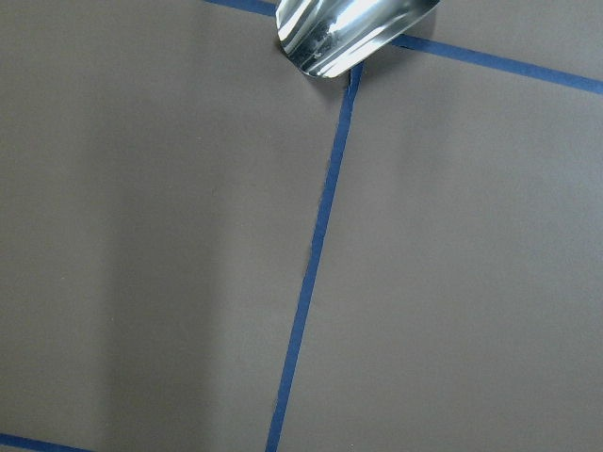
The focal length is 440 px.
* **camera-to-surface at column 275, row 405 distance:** 38.0 cm
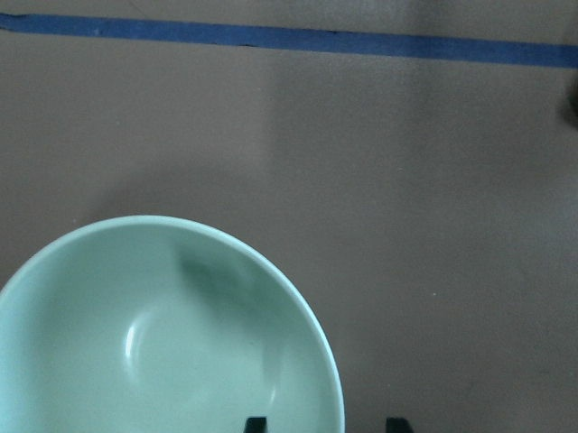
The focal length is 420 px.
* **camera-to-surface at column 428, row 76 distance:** 18.8 cm
